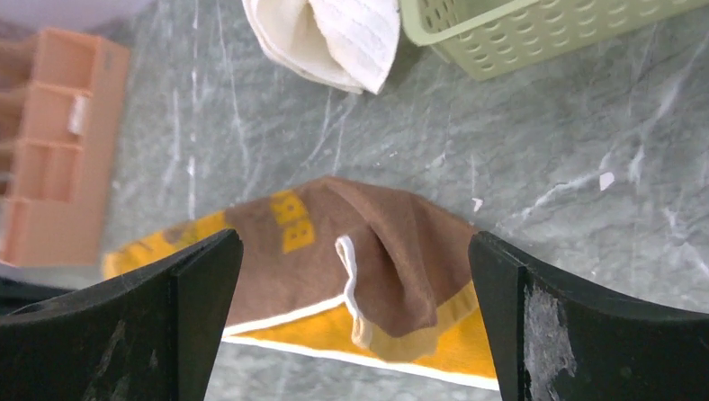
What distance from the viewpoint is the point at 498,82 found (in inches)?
10.54

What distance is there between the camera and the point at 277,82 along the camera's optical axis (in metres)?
0.398

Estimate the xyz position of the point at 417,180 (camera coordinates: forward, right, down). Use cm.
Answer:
(29.4, 4.8, -1.5)

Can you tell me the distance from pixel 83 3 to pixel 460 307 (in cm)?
69.1

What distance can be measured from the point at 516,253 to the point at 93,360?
0.338ft

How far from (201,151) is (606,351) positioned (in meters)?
0.458

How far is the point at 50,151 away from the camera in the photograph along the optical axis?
55.0 centimetres

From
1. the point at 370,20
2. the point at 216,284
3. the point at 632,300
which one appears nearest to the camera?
the point at 632,300

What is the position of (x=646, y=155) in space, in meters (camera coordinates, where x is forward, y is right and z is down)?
(0.214, 0.167, -0.025)

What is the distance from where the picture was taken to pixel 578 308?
7.1 cm

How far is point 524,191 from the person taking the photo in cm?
24.9

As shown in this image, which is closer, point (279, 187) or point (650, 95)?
point (650, 95)

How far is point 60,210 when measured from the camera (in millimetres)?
528

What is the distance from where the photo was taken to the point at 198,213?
0.442 metres

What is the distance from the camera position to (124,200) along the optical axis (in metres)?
0.541

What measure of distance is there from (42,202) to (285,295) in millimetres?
386

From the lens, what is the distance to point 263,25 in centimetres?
31.3

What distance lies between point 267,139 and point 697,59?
0.336 m

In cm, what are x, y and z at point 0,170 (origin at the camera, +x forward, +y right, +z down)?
(62.2, -55.1, -4.7)

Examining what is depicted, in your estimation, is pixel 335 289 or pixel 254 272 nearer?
pixel 335 289

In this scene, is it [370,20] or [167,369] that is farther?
[370,20]

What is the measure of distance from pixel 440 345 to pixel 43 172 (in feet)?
1.922

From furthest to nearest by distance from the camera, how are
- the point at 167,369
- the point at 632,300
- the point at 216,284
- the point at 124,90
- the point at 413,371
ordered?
the point at 124,90, the point at 413,371, the point at 216,284, the point at 167,369, the point at 632,300
